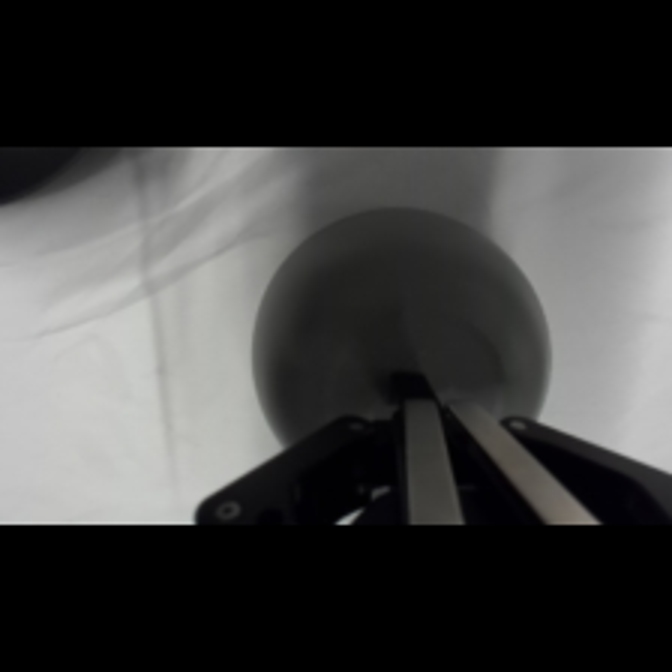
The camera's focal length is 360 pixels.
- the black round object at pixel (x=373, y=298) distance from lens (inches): 6.2
